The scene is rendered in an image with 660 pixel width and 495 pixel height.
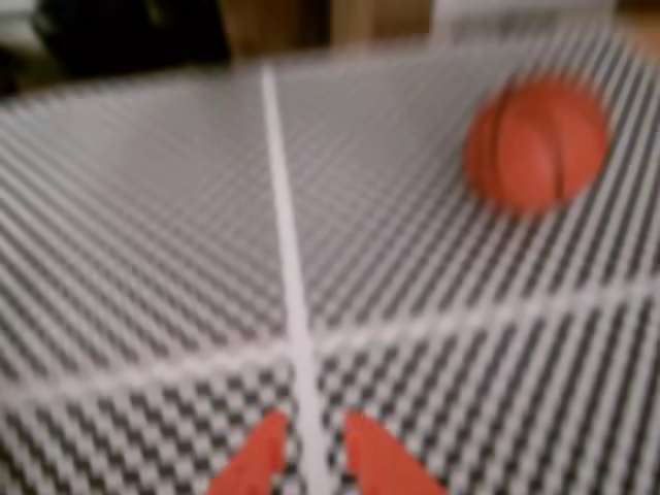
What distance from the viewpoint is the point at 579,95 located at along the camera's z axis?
0.14 meters

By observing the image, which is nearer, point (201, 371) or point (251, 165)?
point (201, 371)

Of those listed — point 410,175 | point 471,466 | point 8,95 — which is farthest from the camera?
point 8,95

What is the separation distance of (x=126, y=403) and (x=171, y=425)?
0.02 meters

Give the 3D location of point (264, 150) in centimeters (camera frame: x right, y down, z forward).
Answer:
(-3.6, -5.8, 20.3)

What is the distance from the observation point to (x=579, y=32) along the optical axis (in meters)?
0.26

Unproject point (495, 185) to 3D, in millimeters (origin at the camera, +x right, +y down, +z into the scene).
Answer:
(72, -29, 155)

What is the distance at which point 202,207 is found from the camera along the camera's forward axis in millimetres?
178

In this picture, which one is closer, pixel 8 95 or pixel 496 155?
pixel 496 155

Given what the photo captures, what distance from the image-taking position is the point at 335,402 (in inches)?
5.54

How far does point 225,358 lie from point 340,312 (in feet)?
0.17

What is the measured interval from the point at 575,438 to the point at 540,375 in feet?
0.08

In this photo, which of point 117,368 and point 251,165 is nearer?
point 117,368

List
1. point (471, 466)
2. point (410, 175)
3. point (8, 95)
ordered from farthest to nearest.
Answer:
point (8, 95)
point (410, 175)
point (471, 466)

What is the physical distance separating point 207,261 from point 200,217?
0.03 meters

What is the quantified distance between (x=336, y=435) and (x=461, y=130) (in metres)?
0.17

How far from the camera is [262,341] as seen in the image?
0.485ft

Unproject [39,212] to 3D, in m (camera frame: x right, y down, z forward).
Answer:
(-0.143, -0.020, 0.177)

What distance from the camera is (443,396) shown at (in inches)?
5.56

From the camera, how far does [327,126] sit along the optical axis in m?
0.21

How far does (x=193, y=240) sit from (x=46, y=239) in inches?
2.76

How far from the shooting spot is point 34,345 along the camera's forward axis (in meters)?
0.15

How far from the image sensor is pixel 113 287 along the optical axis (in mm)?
159
